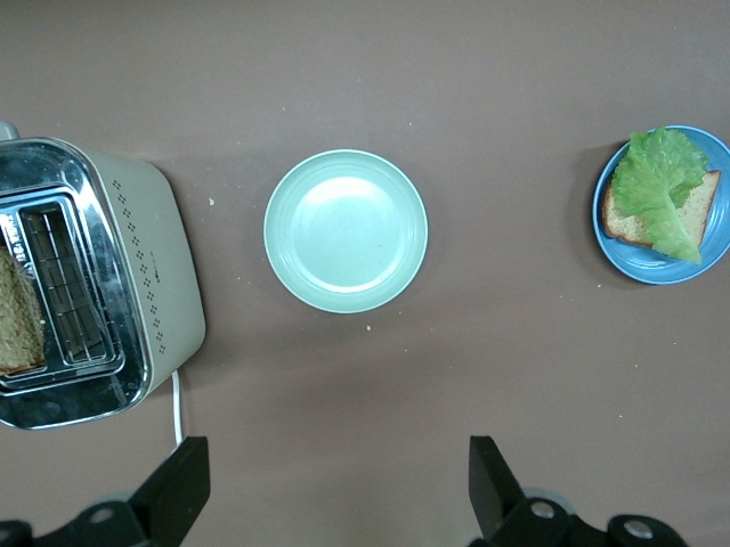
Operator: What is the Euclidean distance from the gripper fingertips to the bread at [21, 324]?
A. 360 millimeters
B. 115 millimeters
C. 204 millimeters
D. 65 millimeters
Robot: A.
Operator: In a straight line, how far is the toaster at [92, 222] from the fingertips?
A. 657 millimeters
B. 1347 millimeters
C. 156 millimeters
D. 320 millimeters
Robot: D.
